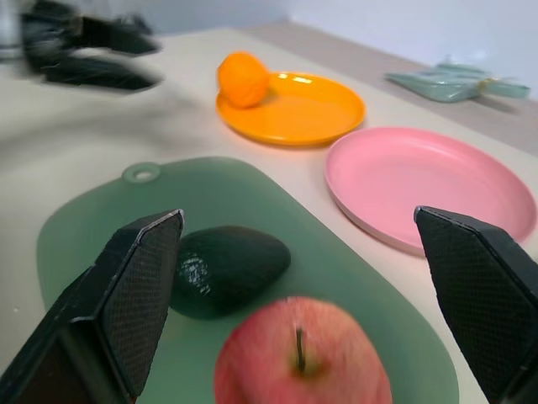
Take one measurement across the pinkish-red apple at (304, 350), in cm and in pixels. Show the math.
True size ~ 6.6 cm
Endpoints: (222, 350), (375, 350)
Size in pixels = 375 - 222 = 153 px
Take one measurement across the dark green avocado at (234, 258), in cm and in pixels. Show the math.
True size ~ 5.6 cm
Endpoints: (225, 315), (239, 227)
Size in pixels = sqrt((239 - 225)**2 + (315 - 227)**2) = 89 px
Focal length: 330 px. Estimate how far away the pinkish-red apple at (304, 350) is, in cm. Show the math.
Distance = focal length * true size / size in pixels = 330 * 6.6 / 153 = 14.2 cm
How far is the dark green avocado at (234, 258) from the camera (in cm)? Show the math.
Distance = focal length * true size / size in pixels = 330 * 5.6 / 89 = 20.8 cm
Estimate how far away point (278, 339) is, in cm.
14.6
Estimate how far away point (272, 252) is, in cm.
21.8
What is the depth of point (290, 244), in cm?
26.8
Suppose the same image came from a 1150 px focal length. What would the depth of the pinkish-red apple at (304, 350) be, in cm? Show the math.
Distance = focal length * true size / size in pixels = 1150 * 6.6 / 153 = 49.6 cm
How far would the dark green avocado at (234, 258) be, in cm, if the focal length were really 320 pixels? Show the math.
Distance = focal length * true size / size in pixels = 320 * 5.6 / 89 = 20.1 cm
